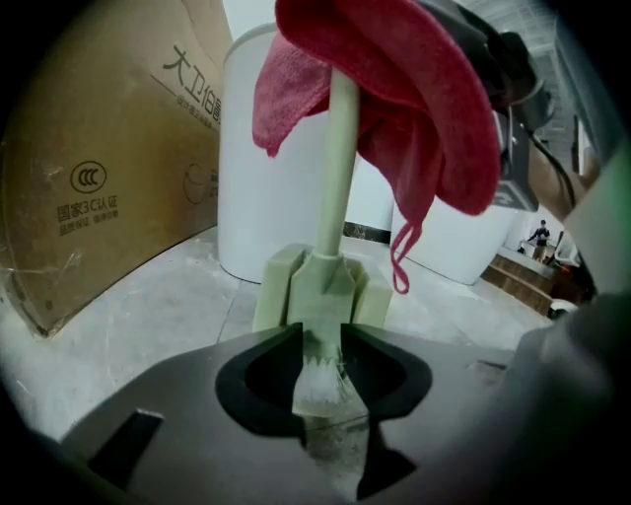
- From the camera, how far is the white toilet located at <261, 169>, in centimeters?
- Close to 18.0 centimeters.
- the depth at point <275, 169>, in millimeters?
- The camera is 180 millimeters from point <275, 169>.
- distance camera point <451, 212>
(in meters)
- 0.467 meters, roughly.
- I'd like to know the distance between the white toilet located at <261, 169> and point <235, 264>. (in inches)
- My estimate is 6.6 inches.
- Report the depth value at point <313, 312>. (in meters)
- It's about 0.110 meters away.
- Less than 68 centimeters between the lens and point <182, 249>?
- yep
